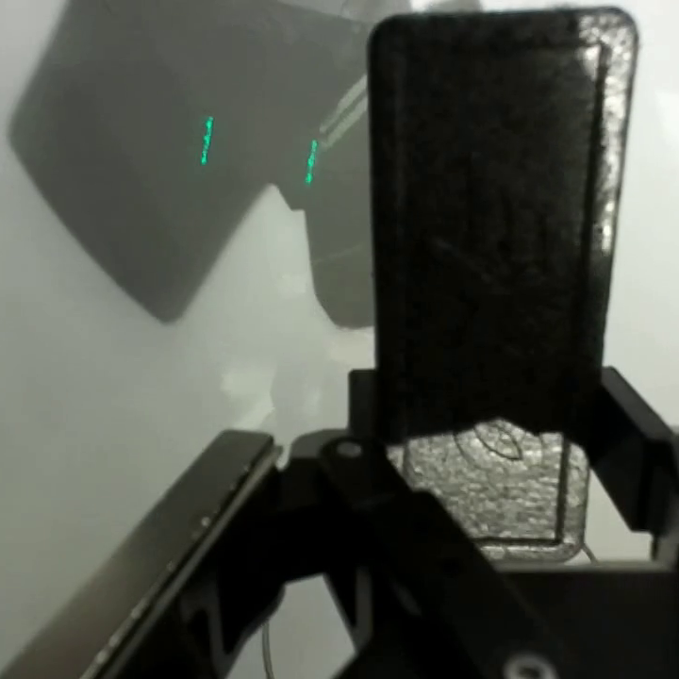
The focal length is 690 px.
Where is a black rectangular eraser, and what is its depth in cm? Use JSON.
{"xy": [500, 86], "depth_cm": 12.6}
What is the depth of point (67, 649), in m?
0.08
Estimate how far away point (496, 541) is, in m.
0.15
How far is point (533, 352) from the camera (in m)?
0.14
